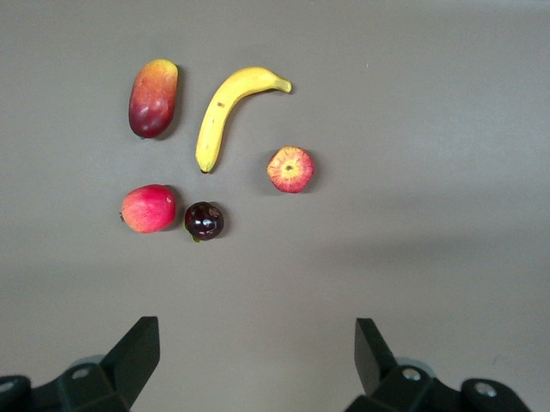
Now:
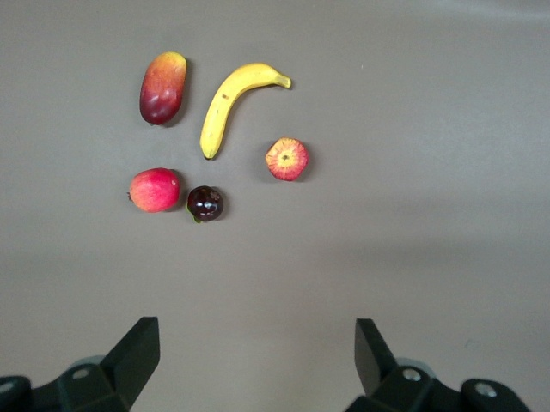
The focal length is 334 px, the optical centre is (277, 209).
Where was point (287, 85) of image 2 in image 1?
[287, 89]
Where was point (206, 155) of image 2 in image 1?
[203, 169]
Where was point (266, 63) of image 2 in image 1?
[264, 66]
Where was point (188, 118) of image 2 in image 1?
[182, 129]
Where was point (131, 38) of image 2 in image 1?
[118, 46]
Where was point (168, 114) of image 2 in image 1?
[159, 126]
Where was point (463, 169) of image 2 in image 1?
[482, 172]
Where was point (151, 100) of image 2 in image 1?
[141, 112]
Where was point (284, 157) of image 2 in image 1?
[288, 168]
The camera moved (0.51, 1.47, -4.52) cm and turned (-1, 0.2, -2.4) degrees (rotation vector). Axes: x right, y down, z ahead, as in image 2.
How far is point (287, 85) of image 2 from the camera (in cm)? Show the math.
Same point in image 1: (287, 89)
Lens distortion: small
With the camera's turn undone = (287, 89) rotated by (1, -0.2, 2.4) degrees = (291, 83)
Disparity in x = 291 - 287 = 4 px, too small to triangulate
Depth ≈ 55.4 cm
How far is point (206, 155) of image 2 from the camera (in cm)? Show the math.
Same point in image 1: (203, 169)
Lens distortion: small
With the camera's turn undone = (203, 169) rotated by (1, -0.2, 2.4) degrees = (203, 160)
Disparity in y = 160 - 155 = 5 px, too small to triangulate
Depth ≈ 56.5 cm
